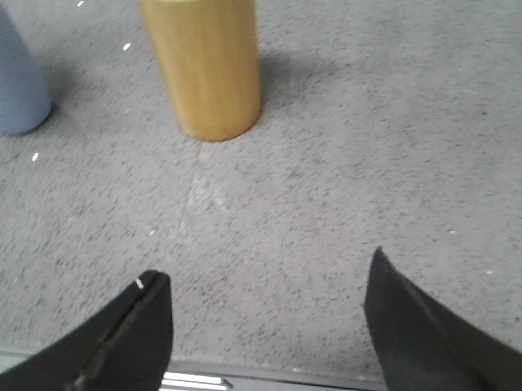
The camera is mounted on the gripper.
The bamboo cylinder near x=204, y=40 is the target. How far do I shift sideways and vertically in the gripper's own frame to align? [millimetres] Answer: left 40 mm; up 68 mm
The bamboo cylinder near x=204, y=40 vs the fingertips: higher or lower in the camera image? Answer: higher
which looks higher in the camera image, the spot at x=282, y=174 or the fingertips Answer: the spot at x=282, y=174
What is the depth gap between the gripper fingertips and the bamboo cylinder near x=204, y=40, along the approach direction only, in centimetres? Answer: ~18.1 cm
